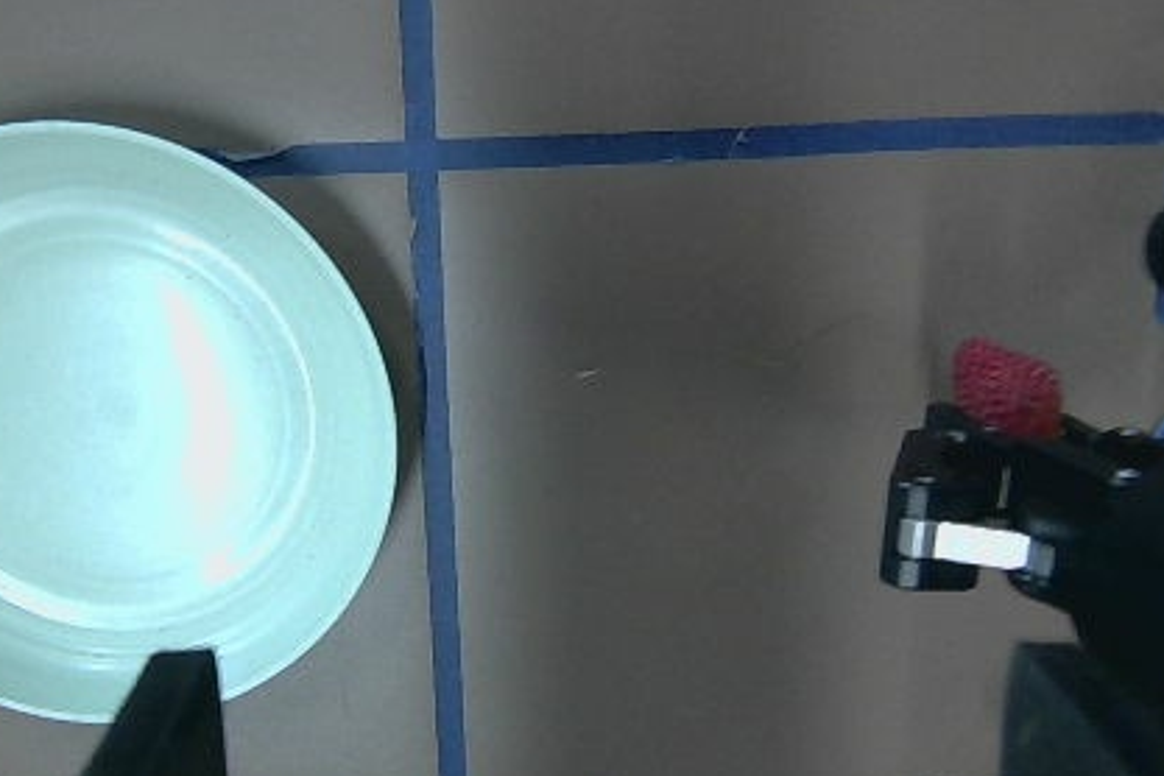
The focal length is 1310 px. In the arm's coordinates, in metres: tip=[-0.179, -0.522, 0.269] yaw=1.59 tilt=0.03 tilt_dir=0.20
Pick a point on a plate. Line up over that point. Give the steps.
Plate: pixel (82, 411)
Spot straight below the gripper: (566, 291)
Offset right in the image ≈ -0.159 m
Offset up in the image ≈ -0.038 m
Image right, in the arm's axes = (cos(yaw), sin(yaw)) = (cos(1.59), sin(1.59)) = (-0.019, 1.000)
Image up, in the arm's axes = (-sin(yaw), cos(yaw)) = (-1.000, -0.019)
Move = offset right * image right + offset up * image up = -0.159 * (-0.019, 1.000) + (-0.038) * (-1.000, -0.019) = (0.041, -0.158) m
Goal = tip + move = (-0.179, -0.522) + (0.041, -0.158) = (-0.138, -0.680) m
Length of the move = sqrt(0.041^2 + (-0.158)^2) = 0.163 m
Lined up before moving (within 0.02 m)? 0.163 >= 0.02, so no
